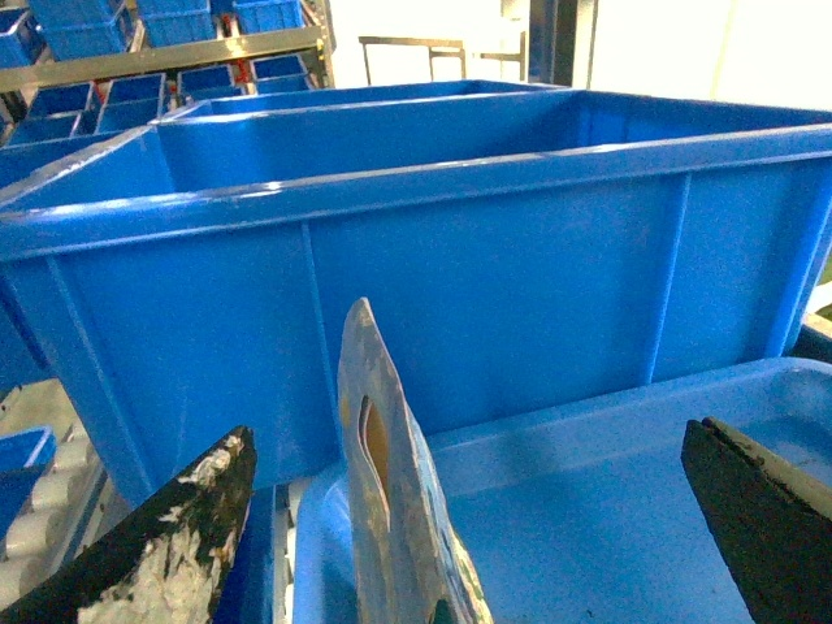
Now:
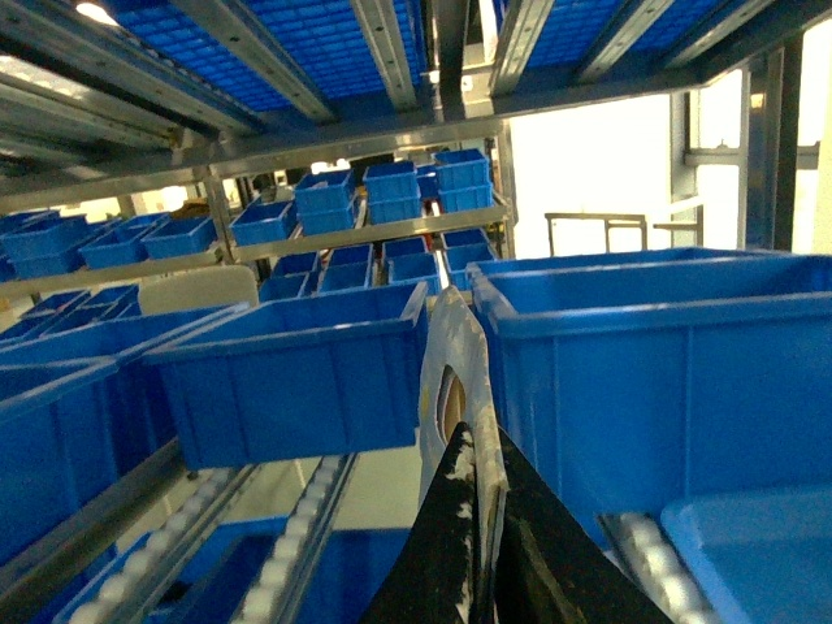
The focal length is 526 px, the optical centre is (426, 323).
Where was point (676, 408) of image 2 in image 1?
[311, 349]
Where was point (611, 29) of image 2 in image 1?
out of view
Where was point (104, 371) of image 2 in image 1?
out of view
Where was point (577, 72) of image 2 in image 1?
out of view
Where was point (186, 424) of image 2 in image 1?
out of view
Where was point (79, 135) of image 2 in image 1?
out of view
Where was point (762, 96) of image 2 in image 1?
out of view
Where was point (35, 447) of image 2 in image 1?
out of view
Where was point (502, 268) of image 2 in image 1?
[218, 110]
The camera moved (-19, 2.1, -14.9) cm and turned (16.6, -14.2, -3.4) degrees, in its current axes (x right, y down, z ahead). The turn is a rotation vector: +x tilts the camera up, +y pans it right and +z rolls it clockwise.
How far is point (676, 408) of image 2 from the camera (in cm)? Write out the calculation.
Same point in image 1: (311, 349)
Lens distortion: small
Without the rotation = (311, 349) rotated by (-16.6, 14.2, 3.4) degrees = (435, 503)
Parallax in x = 435 − 676 = -241 px
Pixels from centre = 435 − 426 = 9 px
Depth = (focal length × move right − pixels from centre × move ahead) ÷ parallax = (526 × (-19) − 9 × (-14.9)) ÷ (-241) = (-9994 − (-134.1)) ÷ (-241) = -9859.9 ÷ (-241) = 40.9 cm
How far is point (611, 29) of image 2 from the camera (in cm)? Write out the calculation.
Same point in image 1: out of view, so can't triangulate
Estimated depth ≈ 68.6 cm
